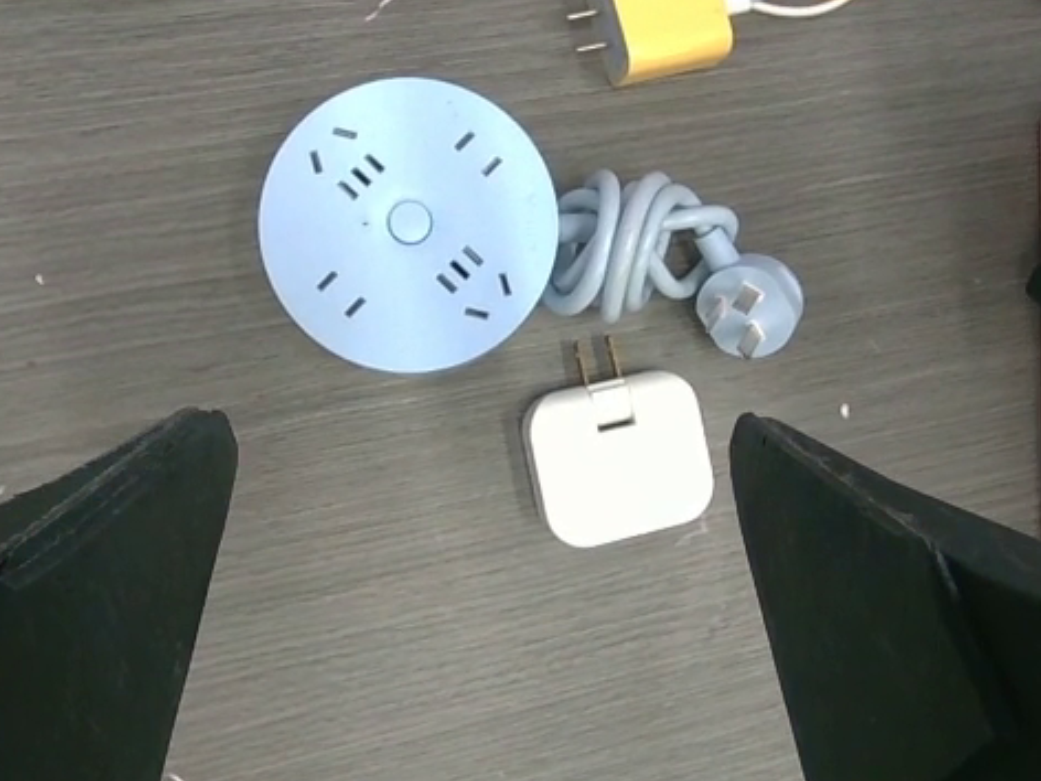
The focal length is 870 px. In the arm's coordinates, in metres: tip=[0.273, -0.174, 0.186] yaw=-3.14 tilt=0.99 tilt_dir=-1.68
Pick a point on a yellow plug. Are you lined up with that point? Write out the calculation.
Yellow plug: pixel (658, 5)
Going straight down, the gripper lands at: (407, 426)
Offset right in the image ≈ 0.086 m
Offset up in the image ≈ 0.151 m
Image right, in the arm's axes = (cos(yaw), sin(yaw)) = (cos(-3.14), sin(-3.14)) = (-1.000, -0.002)
Image up, in the arm's axes = (-sin(yaw), cos(yaw)) = (0.002, -1.000)
Move = offset right · image right + offset up · image up = 0.086 · (-1.000, -0.002) + 0.151 · (0.002, -1.000) = (-0.086, -0.151) m
Goal = tip + move = (0.273, -0.174) + (-0.086, -0.151) = (0.187, -0.325) m
Distance to move = √((-0.086)² + (-0.151)²) = 0.174 m
Lined up (within 0.02 m)? 0.174 ≥ 0.02, so no
